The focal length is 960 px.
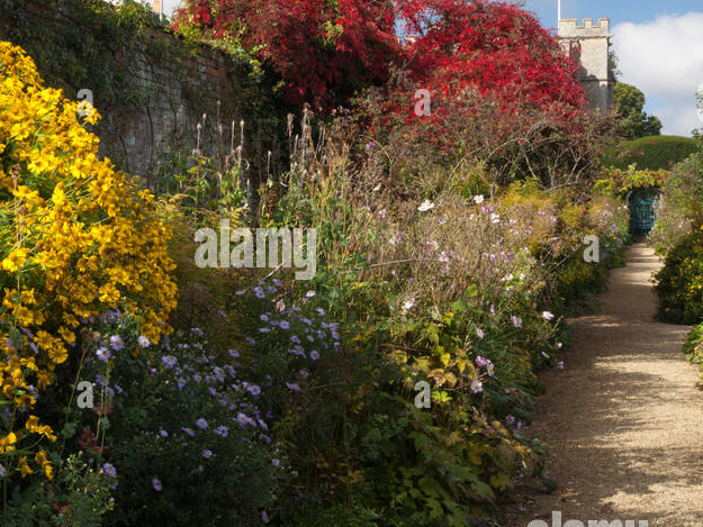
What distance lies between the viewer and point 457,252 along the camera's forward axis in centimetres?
733

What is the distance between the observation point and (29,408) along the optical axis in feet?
9.96

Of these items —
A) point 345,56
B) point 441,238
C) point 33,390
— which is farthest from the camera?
point 345,56

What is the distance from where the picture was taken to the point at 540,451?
6.13m

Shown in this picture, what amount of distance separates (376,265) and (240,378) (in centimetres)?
202

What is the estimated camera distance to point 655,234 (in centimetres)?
2450

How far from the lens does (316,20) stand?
12.2 meters

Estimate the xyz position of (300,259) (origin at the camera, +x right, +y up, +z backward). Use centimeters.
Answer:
(-31, 3, -579)

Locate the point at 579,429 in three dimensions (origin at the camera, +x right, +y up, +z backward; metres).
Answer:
(1.64, -1.21, -7.11)

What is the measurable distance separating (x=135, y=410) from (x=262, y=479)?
568 mm

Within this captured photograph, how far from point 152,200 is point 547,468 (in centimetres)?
350

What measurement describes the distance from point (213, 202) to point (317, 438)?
8.92 ft

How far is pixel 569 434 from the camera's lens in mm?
6999

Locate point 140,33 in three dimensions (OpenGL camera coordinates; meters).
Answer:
(-2.08, 2.26, -9.33)

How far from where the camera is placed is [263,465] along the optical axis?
332 centimetres

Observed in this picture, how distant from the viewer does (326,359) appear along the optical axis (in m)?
4.63

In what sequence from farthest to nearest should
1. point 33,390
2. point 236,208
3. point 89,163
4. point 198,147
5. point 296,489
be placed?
point 198,147 → point 236,208 → point 296,489 → point 89,163 → point 33,390

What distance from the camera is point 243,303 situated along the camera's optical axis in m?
4.64

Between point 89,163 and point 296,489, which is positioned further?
point 296,489

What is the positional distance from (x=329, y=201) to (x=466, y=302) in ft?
3.91

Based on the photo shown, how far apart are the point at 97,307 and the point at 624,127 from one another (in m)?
15.3

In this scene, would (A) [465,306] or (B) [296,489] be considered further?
(A) [465,306]

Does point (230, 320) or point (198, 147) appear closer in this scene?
point (230, 320)
